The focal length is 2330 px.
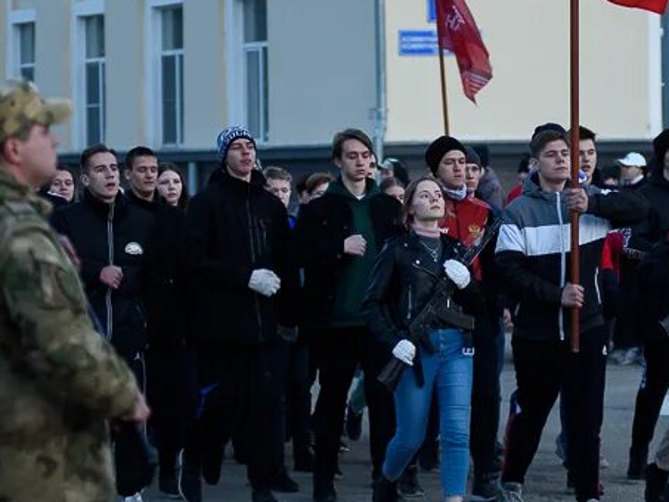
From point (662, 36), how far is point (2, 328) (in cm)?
2164

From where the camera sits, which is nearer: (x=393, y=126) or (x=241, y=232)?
(x=241, y=232)

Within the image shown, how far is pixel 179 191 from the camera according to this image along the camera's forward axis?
49.3 ft

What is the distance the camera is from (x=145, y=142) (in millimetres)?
31635

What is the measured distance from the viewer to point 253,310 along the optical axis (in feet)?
39.9

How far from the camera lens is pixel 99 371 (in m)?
5.62

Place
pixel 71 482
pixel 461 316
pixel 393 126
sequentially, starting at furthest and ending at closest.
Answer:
pixel 393 126 → pixel 461 316 → pixel 71 482

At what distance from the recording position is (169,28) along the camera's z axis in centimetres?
3154

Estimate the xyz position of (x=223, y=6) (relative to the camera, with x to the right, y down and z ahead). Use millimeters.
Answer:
(-1422, -3140, 29892)

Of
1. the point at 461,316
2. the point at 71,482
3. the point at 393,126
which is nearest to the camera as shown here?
the point at 71,482

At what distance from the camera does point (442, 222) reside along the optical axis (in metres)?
12.4

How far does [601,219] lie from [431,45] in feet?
49.6

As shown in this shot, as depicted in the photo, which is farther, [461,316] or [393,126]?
[393,126]

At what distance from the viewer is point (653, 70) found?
2776 cm

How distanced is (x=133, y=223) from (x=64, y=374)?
6698 mm

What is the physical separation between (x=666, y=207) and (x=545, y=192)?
7.14ft

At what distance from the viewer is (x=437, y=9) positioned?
20.7 m

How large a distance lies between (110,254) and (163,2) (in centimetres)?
1940

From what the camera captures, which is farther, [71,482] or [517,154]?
[517,154]

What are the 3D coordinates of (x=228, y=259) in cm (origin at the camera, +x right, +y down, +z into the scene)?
(-56, 4, 1220)

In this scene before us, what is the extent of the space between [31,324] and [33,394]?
0.77ft

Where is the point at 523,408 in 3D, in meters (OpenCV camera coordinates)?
(0.92, 0.76, 11.26)

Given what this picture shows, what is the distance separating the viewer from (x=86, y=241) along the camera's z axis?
12.2 m
